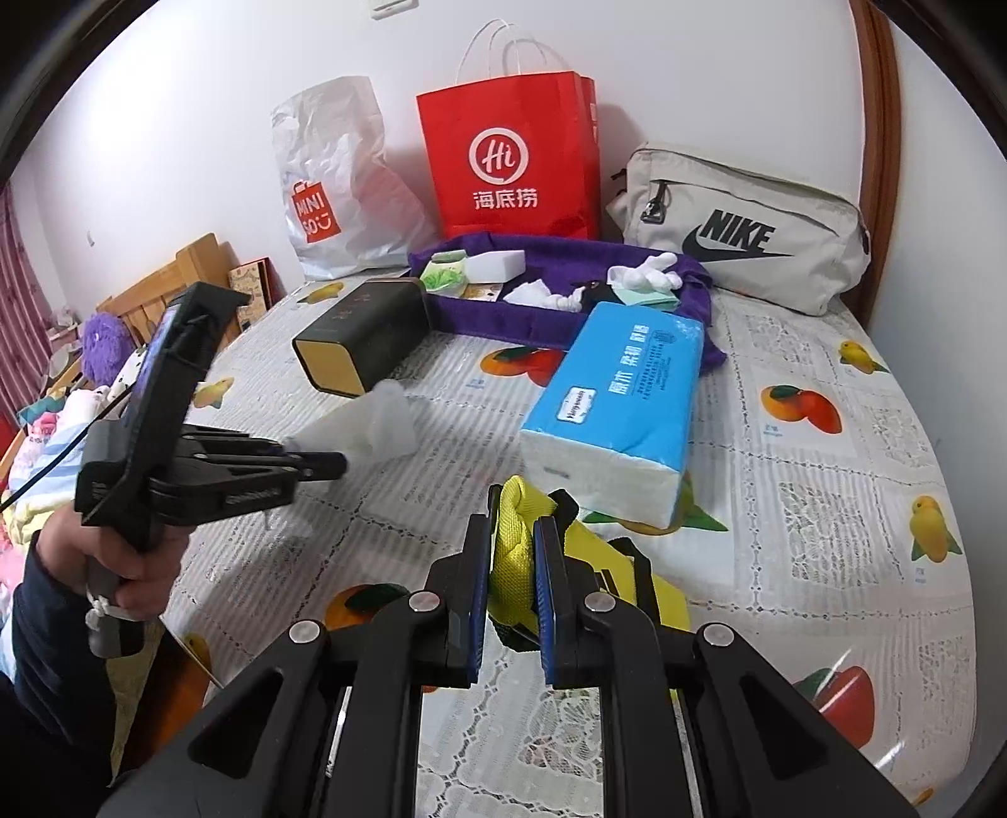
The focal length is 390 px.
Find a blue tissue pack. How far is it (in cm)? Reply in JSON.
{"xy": [606, 433], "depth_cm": 19.3}
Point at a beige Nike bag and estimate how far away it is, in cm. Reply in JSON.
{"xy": [785, 242], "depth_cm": 34.3}
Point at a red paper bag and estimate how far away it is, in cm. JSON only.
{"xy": [511, 146], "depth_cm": 41.3}
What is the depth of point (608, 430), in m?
0.193
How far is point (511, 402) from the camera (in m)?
0.305
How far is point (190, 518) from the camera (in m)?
0.121
